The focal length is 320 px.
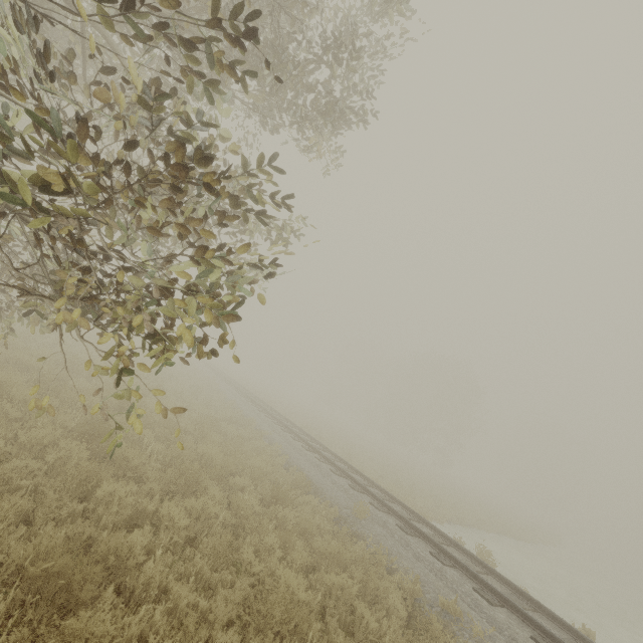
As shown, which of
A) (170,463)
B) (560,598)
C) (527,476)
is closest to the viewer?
(170,463)

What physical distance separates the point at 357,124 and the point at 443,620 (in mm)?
10371

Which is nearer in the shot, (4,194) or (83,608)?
(4,194)

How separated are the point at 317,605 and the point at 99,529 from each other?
10.9 feet

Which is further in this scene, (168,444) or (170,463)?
(168,444)

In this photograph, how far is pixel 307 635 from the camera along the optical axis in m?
4.12

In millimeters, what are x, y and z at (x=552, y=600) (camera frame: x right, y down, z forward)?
(9251, 11185, 12898)

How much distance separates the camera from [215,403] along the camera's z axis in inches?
637

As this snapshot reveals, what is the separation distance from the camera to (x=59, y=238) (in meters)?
2.69

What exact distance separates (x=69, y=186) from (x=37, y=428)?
5.16 metres

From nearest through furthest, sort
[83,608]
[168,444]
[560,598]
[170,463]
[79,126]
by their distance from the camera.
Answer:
[79,126] → [83,608] → [170,463] → [168,444] → [560,598]

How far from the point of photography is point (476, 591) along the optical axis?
707 centimetres

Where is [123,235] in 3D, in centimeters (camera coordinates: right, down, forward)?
(-184, -80, 298)

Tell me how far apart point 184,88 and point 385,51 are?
4.43m

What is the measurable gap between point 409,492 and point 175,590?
15.2m

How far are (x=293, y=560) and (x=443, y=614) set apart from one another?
3.07 m

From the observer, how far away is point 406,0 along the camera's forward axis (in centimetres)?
611

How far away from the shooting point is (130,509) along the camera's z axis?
16.2ft

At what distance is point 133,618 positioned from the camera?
3256mm

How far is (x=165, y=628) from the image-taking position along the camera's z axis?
11.1 feet

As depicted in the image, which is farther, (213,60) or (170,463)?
(170,463)

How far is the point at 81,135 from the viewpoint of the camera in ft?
8.11
